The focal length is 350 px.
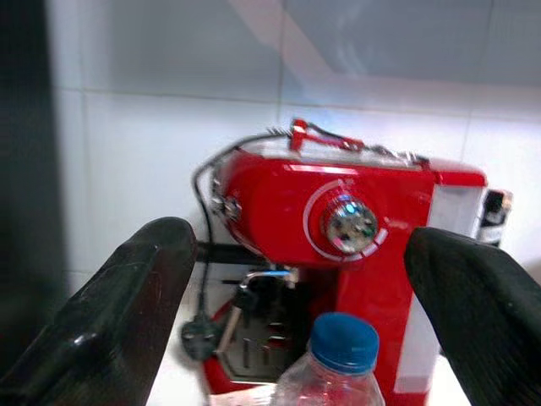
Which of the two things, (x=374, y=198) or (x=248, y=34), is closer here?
(x=374, y=198)

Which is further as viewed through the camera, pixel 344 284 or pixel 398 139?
pixel 398 139

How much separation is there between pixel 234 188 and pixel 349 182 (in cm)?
10.3

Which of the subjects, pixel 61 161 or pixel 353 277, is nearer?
pixel 353 277

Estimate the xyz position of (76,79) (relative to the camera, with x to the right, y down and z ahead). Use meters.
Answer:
(-0.271, -0.172, 0.473)

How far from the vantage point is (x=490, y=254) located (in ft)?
0.240

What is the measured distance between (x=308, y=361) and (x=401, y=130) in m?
0.421

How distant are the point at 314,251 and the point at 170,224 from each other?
216 millimetres

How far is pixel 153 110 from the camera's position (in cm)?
48.7

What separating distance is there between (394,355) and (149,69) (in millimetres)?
462

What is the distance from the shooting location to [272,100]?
49.2 cm

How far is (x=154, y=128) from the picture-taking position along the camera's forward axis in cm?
49.3

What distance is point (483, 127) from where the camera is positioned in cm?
51.0

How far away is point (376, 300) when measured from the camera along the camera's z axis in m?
0.313

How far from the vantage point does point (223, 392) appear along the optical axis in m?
0.349

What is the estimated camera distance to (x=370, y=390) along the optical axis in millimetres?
166

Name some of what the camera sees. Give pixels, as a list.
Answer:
- water bottle cap [342, 342]

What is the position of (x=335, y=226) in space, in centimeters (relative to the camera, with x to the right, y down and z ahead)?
(5.1, 1.8, 28.1)
